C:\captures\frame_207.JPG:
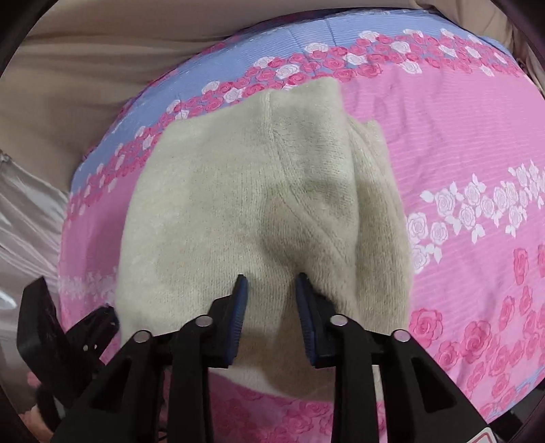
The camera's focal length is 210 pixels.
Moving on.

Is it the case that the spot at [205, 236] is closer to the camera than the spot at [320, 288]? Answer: Nope
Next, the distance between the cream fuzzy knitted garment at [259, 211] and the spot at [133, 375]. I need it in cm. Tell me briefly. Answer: roughly 11.3 centimeters
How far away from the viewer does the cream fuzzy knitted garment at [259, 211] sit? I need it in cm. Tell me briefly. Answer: About 13.4 centimeters from the camera.
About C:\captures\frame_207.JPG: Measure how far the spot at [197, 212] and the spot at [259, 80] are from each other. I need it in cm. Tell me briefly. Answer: Around 23.7 centimeters, point to point.
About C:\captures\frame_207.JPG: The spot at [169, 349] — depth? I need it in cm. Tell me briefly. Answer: I'd say 6.5 centimeters.
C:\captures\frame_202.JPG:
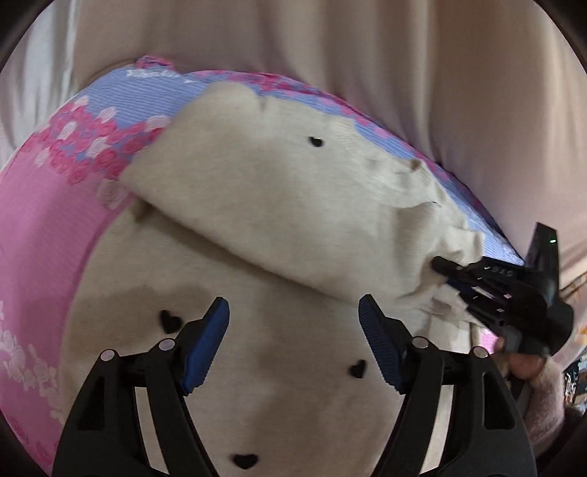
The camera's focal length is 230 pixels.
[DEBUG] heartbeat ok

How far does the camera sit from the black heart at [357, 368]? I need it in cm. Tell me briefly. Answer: It's about 16.8 centimeters away.
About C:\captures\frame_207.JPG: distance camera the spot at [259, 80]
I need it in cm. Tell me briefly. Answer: 25.8 centimeters.
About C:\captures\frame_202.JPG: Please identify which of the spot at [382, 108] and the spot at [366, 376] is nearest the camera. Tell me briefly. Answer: The spot at [366, 376] is the nearer one.
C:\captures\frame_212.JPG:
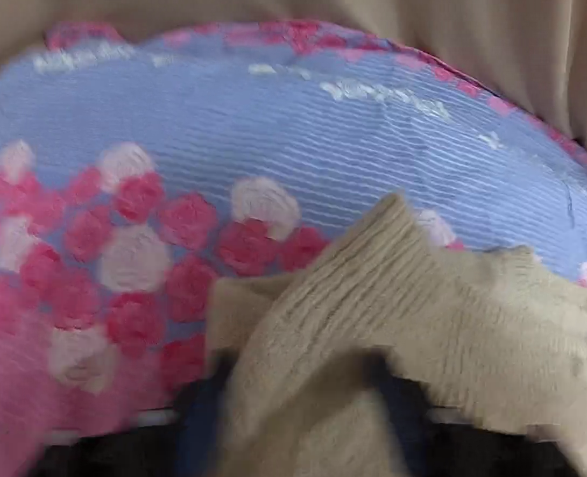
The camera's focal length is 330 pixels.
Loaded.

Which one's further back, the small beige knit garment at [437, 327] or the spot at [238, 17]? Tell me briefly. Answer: I'd go with the spot at [238, 17].
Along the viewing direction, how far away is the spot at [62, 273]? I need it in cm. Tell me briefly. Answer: I'd say 13.0 centimeters.
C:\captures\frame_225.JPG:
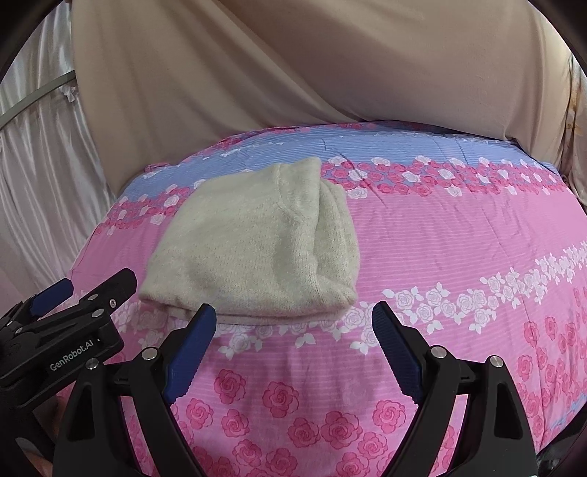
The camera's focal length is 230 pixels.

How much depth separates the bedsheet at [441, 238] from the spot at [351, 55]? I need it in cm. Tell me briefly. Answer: by 7.3 centimeters
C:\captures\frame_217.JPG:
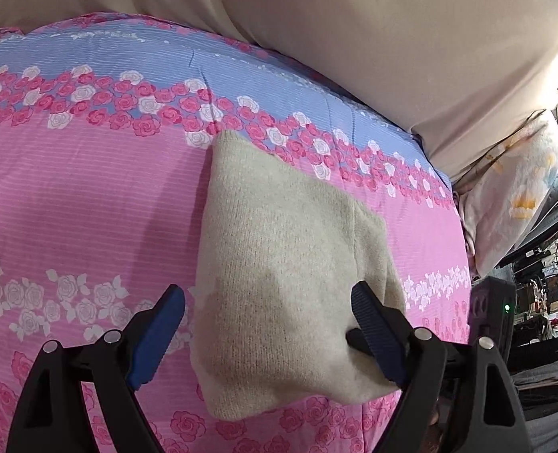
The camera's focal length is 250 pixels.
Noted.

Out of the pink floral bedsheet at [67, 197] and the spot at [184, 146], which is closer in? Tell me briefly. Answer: The pink floral bedsheet at [67, 197].
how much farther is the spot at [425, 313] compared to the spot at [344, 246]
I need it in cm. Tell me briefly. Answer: 12.6 centimeters, approximately.
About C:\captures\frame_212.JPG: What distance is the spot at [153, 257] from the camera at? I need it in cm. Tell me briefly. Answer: Approximately 14.4 centimeters.
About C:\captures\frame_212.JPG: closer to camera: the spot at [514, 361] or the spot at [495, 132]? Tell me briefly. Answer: Pretty sure it's the spot at [514, 361].
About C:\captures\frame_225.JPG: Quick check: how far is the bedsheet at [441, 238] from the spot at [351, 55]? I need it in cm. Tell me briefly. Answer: 41.7 centimeters or so.
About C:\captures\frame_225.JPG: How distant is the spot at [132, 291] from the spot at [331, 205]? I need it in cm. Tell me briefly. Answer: approx 21.1 centimeters
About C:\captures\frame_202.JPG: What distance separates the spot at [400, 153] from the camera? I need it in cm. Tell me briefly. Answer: Around 38.8 centimeters.
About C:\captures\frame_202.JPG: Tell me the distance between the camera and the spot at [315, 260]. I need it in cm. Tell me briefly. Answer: It's 17.9 centimeters away.
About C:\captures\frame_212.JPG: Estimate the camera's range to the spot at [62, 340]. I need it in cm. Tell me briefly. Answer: That's 11.6 centimeters.
